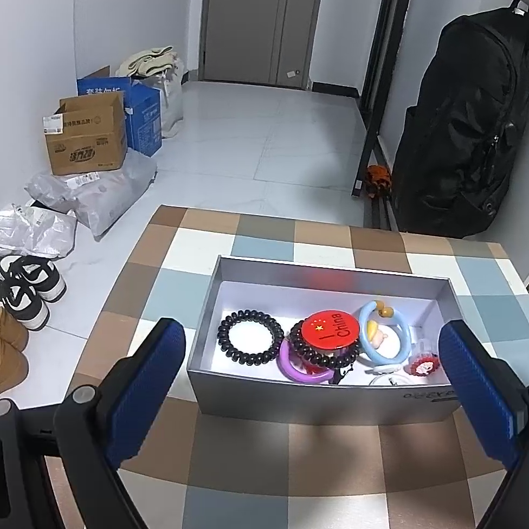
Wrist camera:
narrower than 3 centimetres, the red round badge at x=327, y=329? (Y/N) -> N.
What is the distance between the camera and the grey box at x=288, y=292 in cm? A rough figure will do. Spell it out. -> Twenty-six centimetres.
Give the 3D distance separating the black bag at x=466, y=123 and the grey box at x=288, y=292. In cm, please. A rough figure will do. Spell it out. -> Forty centimetres.
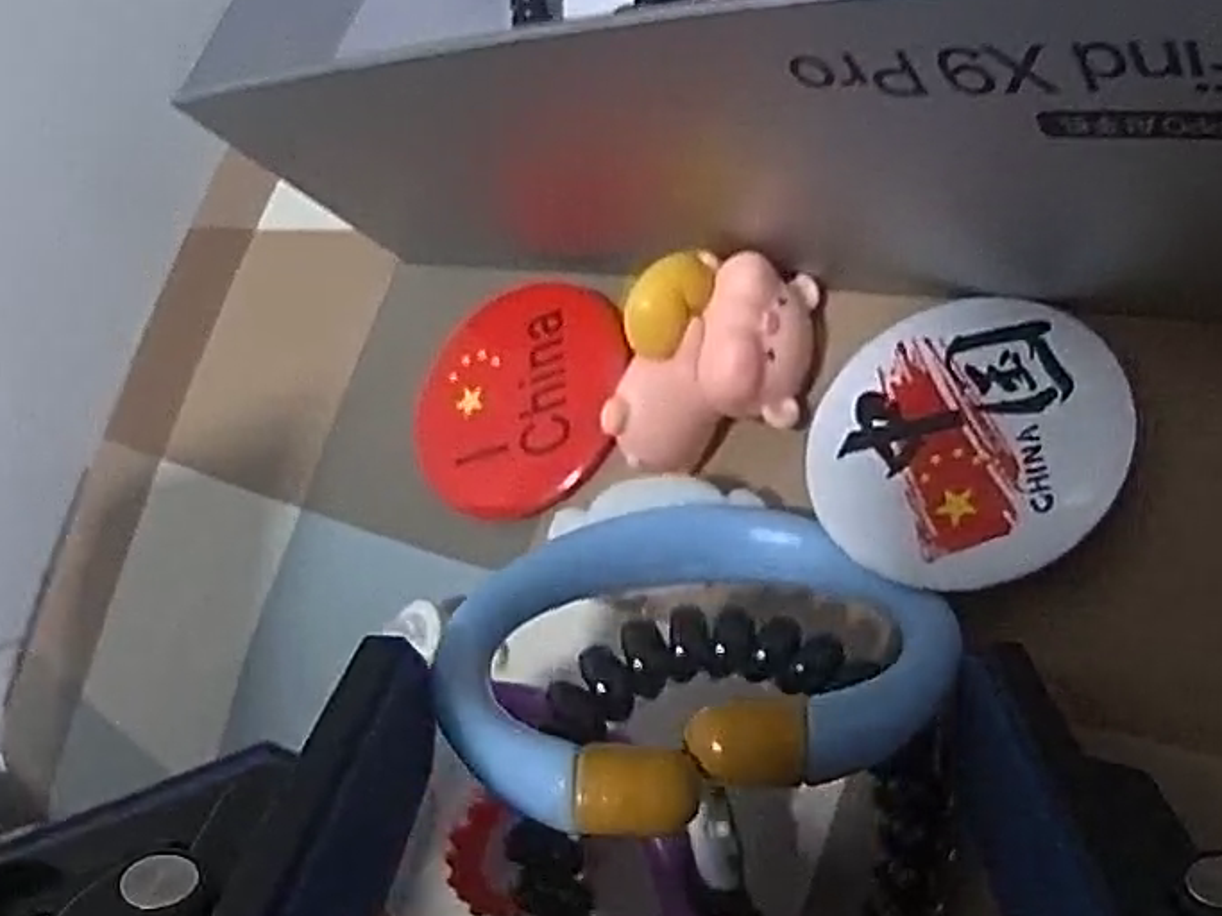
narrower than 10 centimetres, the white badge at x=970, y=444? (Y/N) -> Y.
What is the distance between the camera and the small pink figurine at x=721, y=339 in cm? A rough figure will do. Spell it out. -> Fifteen centimetres.
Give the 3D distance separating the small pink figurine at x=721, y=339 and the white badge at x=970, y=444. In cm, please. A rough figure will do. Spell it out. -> Four centimetres.
